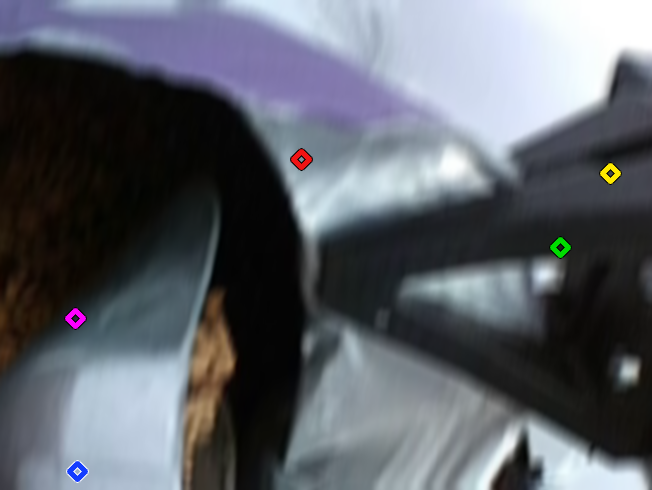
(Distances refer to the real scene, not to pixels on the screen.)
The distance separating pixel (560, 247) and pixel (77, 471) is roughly 90 millimetres.
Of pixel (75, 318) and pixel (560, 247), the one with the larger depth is pixel (560, 247).
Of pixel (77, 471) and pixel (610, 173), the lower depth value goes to pixel (77, 471).
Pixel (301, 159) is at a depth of 146 millimetres.
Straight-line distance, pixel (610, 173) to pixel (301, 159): 58 millimetres.
